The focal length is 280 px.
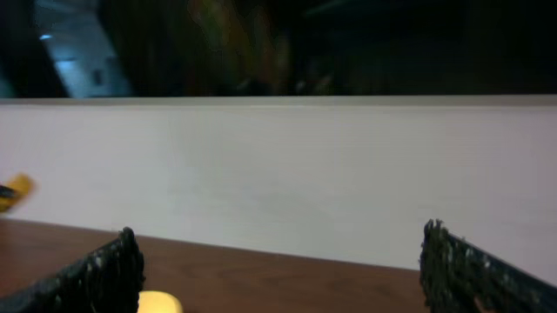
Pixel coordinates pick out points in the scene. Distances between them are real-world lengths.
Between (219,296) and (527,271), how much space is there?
0.617 metres

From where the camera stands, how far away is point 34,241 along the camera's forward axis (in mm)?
790

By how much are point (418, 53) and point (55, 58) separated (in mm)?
920

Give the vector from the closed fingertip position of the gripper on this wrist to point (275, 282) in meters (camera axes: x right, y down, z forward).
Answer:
(-0.001, 0.229, 0.489)

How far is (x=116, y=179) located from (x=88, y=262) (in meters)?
0.804

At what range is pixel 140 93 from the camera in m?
0.724

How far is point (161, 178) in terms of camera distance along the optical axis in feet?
2.414

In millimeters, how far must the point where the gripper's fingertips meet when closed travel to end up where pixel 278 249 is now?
632

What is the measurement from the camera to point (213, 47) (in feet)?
2.140

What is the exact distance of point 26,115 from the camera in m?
0.809

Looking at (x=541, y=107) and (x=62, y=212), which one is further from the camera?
(x=62, y=212)

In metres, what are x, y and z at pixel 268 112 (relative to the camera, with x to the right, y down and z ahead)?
(-0.016, -0.094, 0.629)

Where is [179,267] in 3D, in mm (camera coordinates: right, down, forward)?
(-222, 260, 650)

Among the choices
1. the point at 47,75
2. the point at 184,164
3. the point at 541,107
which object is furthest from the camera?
the point at 47,75

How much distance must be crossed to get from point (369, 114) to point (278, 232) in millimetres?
346

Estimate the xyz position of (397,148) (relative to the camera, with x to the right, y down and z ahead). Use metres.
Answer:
(0.248, -0.014, 0.577)

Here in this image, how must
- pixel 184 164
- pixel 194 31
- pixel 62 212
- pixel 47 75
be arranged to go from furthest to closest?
pixel 62 212 > pixel 47 75 > pixel 184 164 > pixel 194 31

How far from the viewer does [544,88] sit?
51.8 cm

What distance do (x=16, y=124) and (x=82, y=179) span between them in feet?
0.865

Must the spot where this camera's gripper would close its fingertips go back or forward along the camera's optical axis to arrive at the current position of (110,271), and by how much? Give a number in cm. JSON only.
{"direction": "back", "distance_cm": 1.8}

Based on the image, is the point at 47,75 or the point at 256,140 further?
the point at 47,75

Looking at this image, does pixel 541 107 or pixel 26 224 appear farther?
pixel 26 224

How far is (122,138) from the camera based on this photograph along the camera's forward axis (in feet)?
2.427

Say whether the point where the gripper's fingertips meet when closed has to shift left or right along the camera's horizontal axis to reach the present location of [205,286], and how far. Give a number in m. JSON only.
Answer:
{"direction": "left", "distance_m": 0.145}

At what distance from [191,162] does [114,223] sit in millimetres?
334

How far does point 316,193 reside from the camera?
0.639m

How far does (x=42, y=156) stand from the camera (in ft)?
2.718
